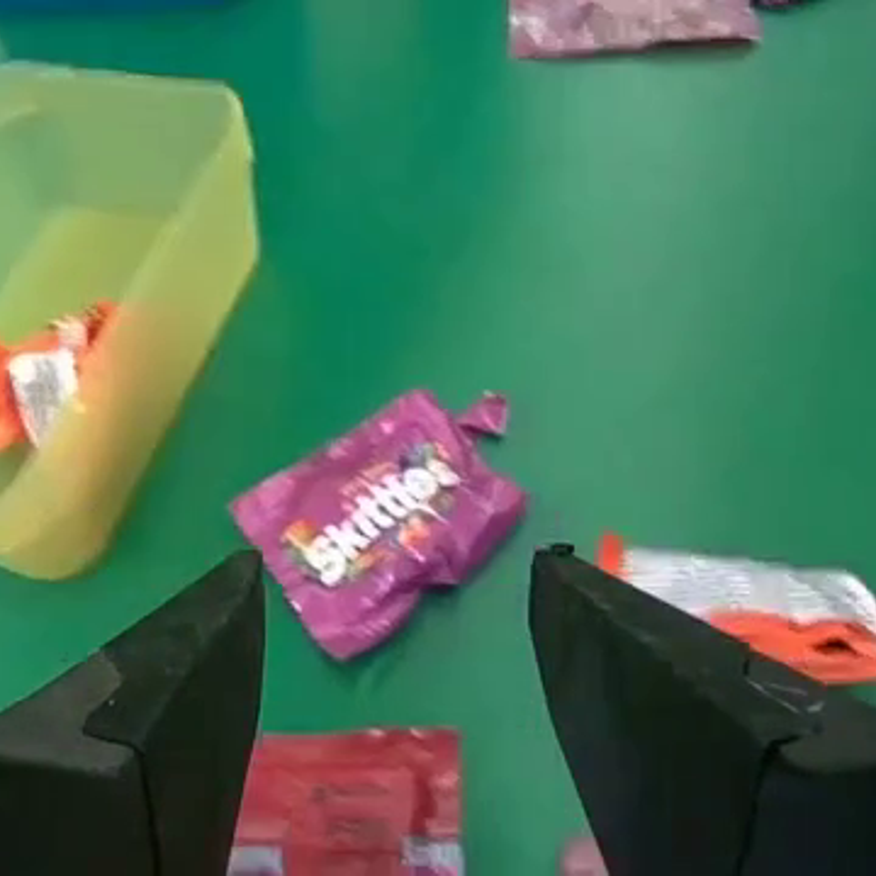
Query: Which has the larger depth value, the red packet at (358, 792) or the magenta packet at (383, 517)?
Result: the magenta packet
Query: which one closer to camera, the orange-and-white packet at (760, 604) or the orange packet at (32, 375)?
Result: the orange-and-white packet
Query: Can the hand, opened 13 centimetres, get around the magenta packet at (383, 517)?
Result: yes
